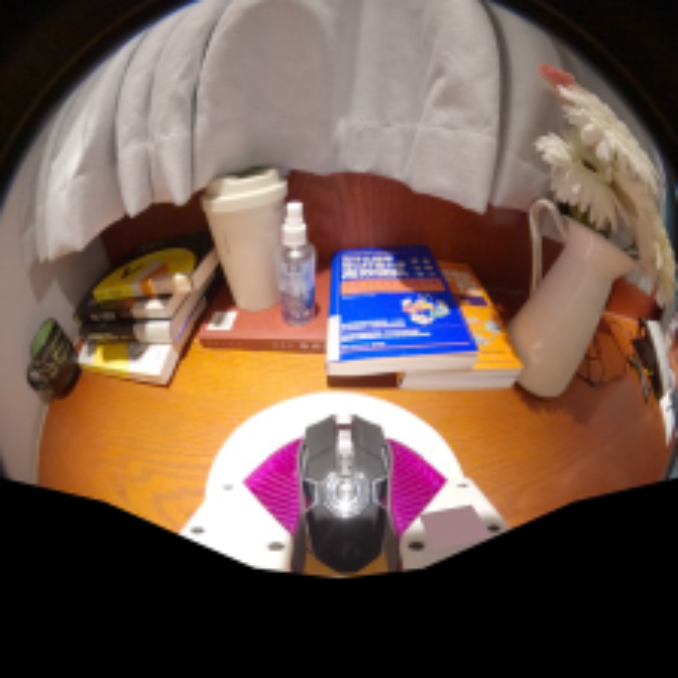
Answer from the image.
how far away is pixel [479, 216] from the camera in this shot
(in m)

~0.333 metres

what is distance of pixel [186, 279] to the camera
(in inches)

~9.8 inches

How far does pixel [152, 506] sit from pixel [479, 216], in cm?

~55.4 centimetres

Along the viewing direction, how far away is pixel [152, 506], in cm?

~16.1 centimetres

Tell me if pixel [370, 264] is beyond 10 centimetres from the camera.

yes

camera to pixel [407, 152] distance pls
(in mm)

~223 millimetres

